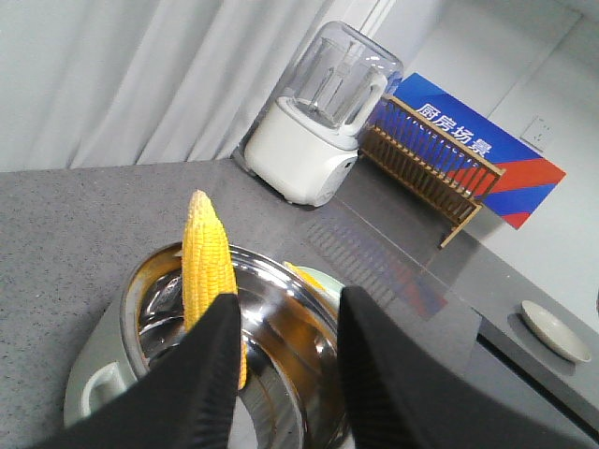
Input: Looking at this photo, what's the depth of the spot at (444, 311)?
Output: approx. 98.0 cm
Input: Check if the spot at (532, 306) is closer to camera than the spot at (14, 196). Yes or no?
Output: no
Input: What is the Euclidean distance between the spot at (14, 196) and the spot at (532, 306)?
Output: approx. 122.0 cm
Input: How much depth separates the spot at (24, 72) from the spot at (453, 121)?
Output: approx. 100.0 cm
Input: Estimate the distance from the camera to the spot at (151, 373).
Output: approx. 8.0 cm
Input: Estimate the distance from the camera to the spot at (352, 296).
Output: approx. 11.0 cm
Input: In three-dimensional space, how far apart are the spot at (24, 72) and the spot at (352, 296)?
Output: approx. 52.9 cm
